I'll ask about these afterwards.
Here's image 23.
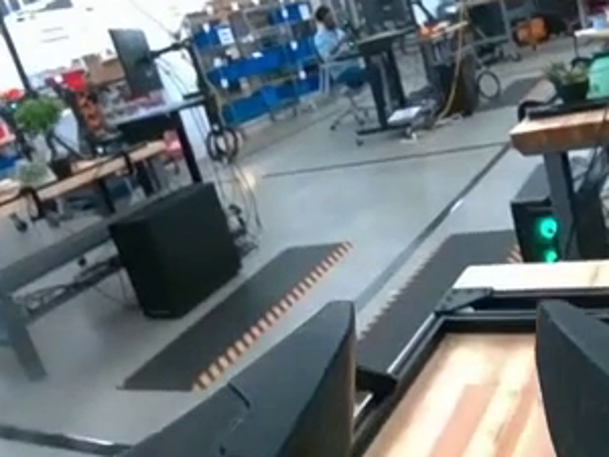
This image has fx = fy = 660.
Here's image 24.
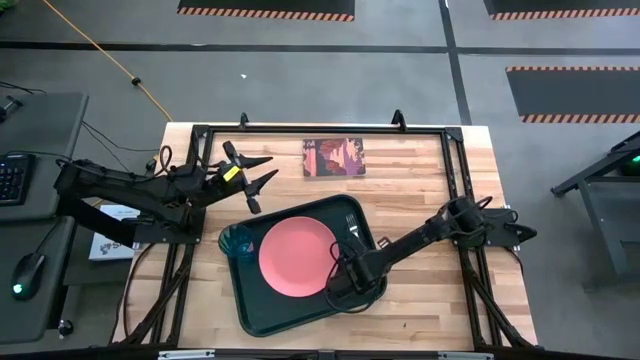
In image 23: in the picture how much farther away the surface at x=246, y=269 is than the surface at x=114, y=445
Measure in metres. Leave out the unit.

1.36

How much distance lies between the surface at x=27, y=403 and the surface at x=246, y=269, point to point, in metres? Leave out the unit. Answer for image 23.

1.29

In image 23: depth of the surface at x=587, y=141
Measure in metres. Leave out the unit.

1.57

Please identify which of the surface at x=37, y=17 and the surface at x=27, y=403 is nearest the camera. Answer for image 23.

surface at x=27, y=403

